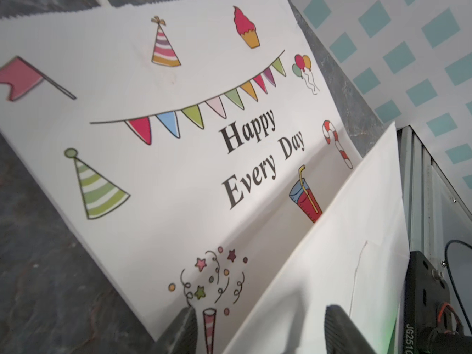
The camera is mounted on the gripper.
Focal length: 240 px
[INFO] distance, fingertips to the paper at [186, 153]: 8.3 cm
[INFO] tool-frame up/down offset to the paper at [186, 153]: 4.7 cm up
